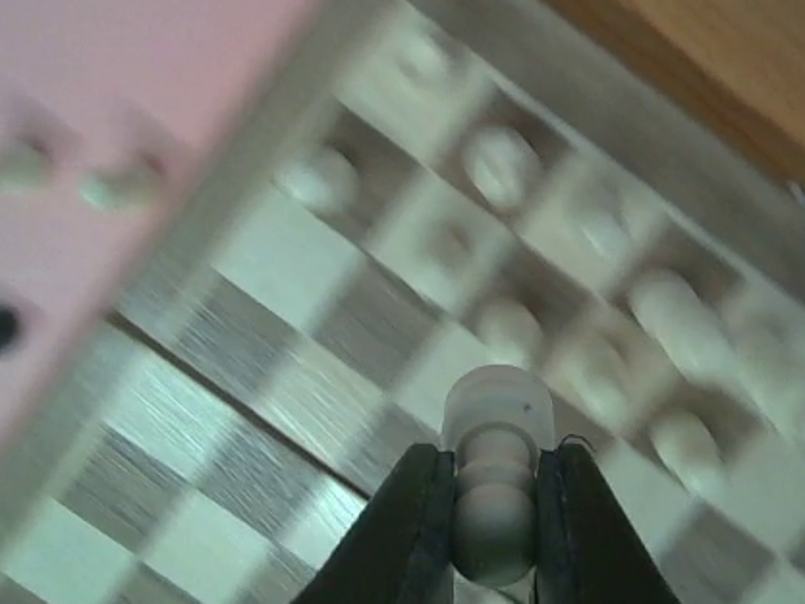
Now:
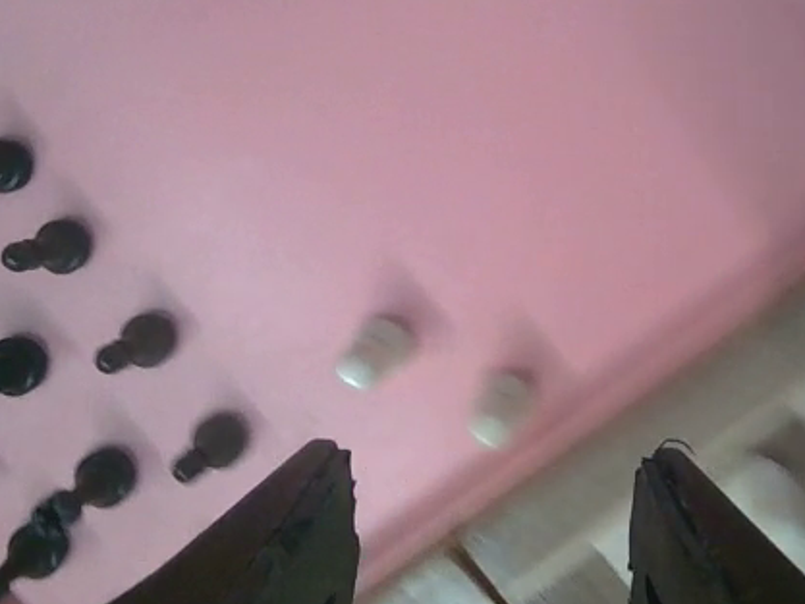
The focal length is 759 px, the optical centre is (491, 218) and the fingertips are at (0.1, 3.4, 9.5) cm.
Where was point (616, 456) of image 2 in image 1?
[209, 185]
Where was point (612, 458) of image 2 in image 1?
[206, 188]
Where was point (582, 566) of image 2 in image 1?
[212, 293]
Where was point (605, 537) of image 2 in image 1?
[222, 261]
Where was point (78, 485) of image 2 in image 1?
out of view
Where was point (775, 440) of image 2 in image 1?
[333, 131]
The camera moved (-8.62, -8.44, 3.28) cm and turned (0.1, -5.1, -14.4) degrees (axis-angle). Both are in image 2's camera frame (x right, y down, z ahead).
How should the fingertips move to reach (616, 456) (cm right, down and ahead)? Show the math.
Match in image 1: (209, 185)
Lens distortion: small
With the camera's turn undone = (209, 185) rotated by (-0.1, 5.1, 14.4) degrees = (299, 128)
Parallax in y = 128 − 456 = -328 px
Pixels from centre = 128 − 218 = -90 px
Depth = (focal length × move down − pixels from centre × move ahead) ÷ parallax = (759 × (-8.44) − (-90) × 3.28) ÷ (-328) = (-6405.96 − (-295.2)) ÷ (-328) = -6110.76 ÷ (-328) = 18.6 cm
Right of the camera = (x − centre x) × depth ÷ focal length = (616 − 491) × 18.6 ÷ 759 = 3.1 cm
Down from the camera = (y − centre y) × depth ÷ focal length = (456 − 218) × 18.6 ÷ 759 = 5.8 cm
From the fingertips = (right, down, depth) − fingertips = (3.1, 5.8, 18.6) − (0.1, 3.4, 9.5) = (3.0, 2.4, 9.1) cm
Between the fingers? no
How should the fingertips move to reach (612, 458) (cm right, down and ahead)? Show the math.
Match in image 1: (206, 188)
Lens distortion: small
With the camera's turn undone = (206, 188) rotated by (-0.1, 5.1, 14.4) degrees = (296, 130)
Parallax in y = 130 − 458 = -328 px
Pixels from centre = 130 − 218 = -88 px
Depth = (focal length × move down − pixels from centre × move ahead) ÷ parallax = (759 × (-8.44) − (-88) × 3.28) ÷ (-328) = (-6405.96 − (-288.64)) ÷ (-328) = -6117.32 ÷ (-328) = 18.7 cm
Right of the camera = (x − centre x) × depth ÷ focal length = (612 − 491) × 18.7 ÷ 759 = 3.0 cm
Down from the camera = (y − centre y) × depth ÷ focal length = (458 − 218) × 18.7 ÷ 759 = 5.9 cm
From the fingertips = (right, down, depth) − fingertips = (3.0, 5.9, 18.7) − (0.1, 3.4, 9.5) = (2.9, 2.5, 9.2) cm
Between the fingers? no
